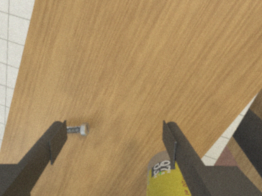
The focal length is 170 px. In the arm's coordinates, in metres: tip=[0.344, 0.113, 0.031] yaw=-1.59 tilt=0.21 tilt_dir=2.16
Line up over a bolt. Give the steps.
Bolt: pixel (82, 129)
Where the gripper would land: (125, 98)
Error right in the picture ≈ -0.046 m
Error up in the picture ≈ -0.035 m
Picture right, in the arm's axes = (cos(yaw), sin(yaw)) = (cos(-1.59), sin(-1.59)) = (-0.019, -1.000)
Picture up, in the arm's axes = (-sin(yaw), cos(yaw)) = (1.000, -0.019)
Move = error right × picture right + error up × picture up = -0.046 × (-0.019, -1.000) + (-0.035) × (1.000, -0.019) = (-0.034, 0.047) m
New position = tip + move = (0.344, 0.113) + (-0.034, 0.047) = (0.310, 0.160) m
Length of the move = √((-0.034)² + 0.047²) = 0.058 m
Lined up before moving (within 0.02 m)? 0.058 ≥ 0.02, so no
